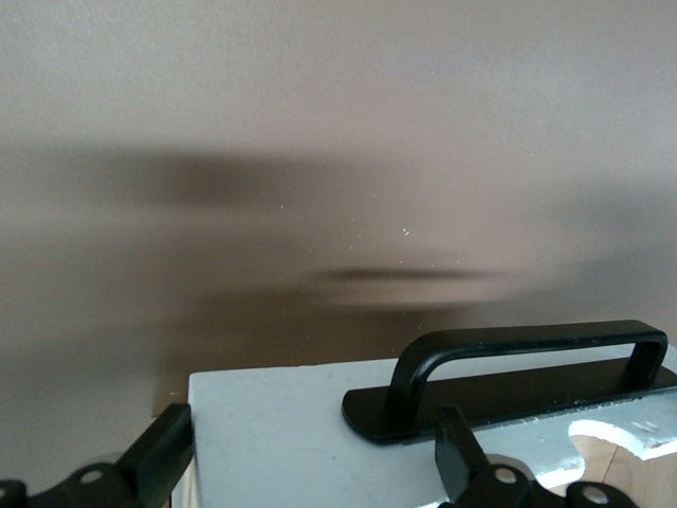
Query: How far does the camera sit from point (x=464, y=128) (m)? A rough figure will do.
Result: Estimated at 0.31m.
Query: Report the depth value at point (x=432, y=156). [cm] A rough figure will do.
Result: It's 31cm away.
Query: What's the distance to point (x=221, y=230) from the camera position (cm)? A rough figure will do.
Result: About 27cm.
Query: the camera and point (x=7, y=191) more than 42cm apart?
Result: no
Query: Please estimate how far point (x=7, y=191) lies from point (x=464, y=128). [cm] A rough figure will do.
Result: It's about 29cm.
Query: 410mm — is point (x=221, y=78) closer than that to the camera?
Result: yes
